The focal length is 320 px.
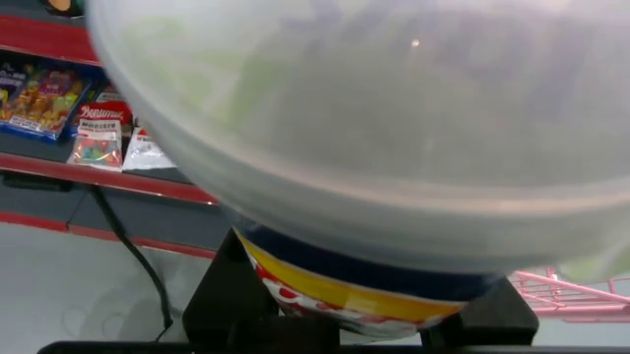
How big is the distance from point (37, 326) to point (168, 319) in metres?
0.407

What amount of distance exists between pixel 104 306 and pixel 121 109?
70.6 centimetres

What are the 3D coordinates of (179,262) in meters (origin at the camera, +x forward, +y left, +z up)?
(1.144, 0.481, -0.299)

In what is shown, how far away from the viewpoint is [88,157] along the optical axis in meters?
0.746

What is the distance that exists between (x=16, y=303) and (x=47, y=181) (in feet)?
1.335

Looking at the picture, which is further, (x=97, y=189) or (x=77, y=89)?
(x=97, y=189)

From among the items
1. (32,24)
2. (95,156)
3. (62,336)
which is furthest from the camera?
(62,336)

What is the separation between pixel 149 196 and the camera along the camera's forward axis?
1.127 metres

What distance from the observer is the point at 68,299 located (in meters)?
1.072

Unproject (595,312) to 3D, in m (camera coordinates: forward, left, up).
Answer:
(0.508, -0.438, -0.210)

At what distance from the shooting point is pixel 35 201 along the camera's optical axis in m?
1.105

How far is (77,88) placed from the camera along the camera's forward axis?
807 mm

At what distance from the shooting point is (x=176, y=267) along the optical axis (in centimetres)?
113.5

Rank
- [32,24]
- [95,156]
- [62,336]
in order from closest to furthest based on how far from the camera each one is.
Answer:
1. [32,24]
2. [95,156]
3. [62,336]

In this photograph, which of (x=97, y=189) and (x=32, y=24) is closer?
(x=32, y=24)

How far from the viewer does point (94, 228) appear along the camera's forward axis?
1079 mm

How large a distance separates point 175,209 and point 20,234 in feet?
1.878

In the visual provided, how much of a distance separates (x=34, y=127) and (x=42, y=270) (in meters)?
0.624

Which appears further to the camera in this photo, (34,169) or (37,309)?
(37,309)

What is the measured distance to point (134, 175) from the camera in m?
0.744

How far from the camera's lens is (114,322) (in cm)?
105.4

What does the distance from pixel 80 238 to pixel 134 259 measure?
8.50 inches

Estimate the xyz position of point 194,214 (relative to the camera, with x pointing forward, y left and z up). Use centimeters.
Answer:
(111.8, 41.8, -12.8)
